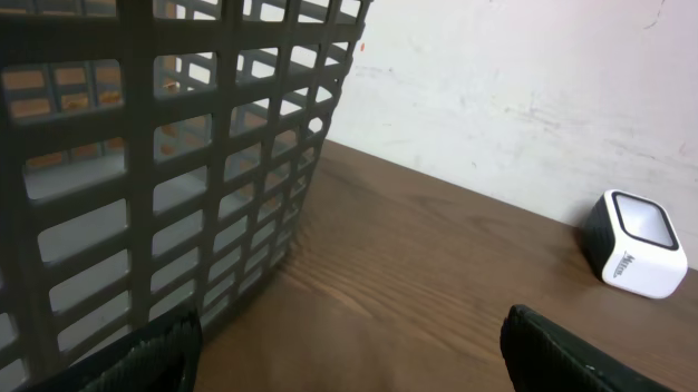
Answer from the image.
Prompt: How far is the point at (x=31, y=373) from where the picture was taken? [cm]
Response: Roughly 12.0 centimeters from the viewpoint.

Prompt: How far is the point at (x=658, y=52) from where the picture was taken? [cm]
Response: Roughly 44.8 centimeters from the viewpoint.

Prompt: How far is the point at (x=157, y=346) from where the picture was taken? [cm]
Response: Roughly 7.8 centimeters from the viewpoint.

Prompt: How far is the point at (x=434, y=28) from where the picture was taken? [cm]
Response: Roughly 51.8 centimeters from the viewpoint.

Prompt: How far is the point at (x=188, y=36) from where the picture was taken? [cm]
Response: Roughly 11.0 centimeters from the viewpoint.

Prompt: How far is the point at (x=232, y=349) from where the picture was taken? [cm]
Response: Roughly 26.1 centimeters from the viewpoint.

